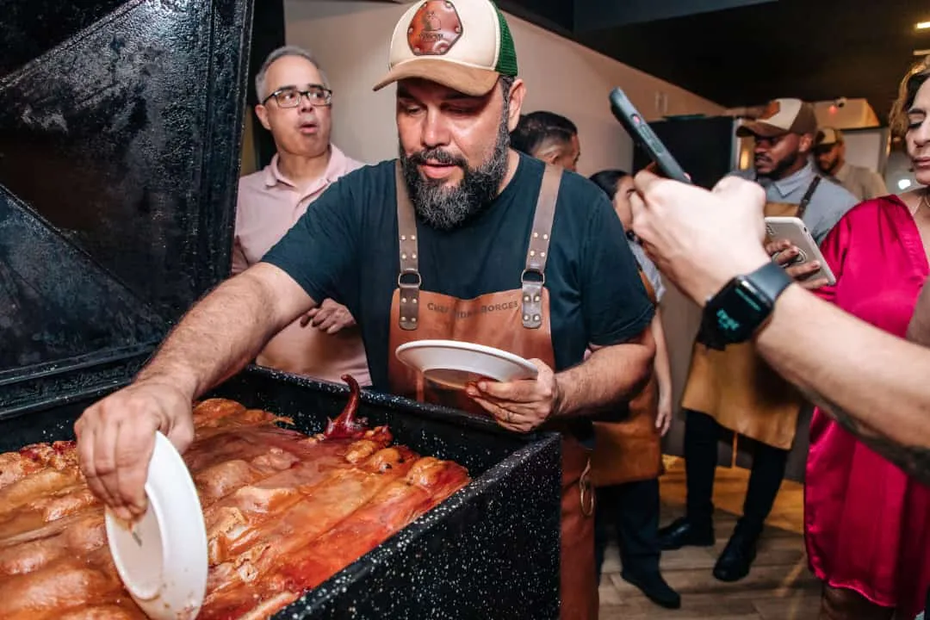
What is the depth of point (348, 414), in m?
1.444
